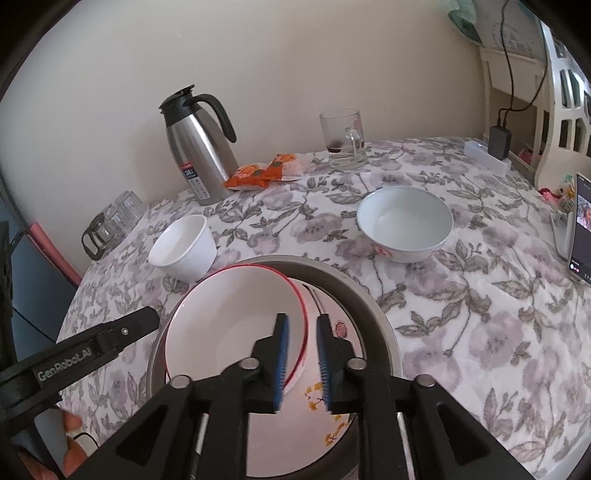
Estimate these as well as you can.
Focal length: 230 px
Tell which is farther away: the surface at [398, 384] or the surface at [304, 195].
=> Looks like the surface at [304, 195].
How much distance separates the camera from the surface at [411, 312]?
=> 21.1 cm or so.
If you stretched a string from the surface at [378, 89] straight to the surface at [152, 132], how long would it be?
=> Somewhere around 62.3 cm.
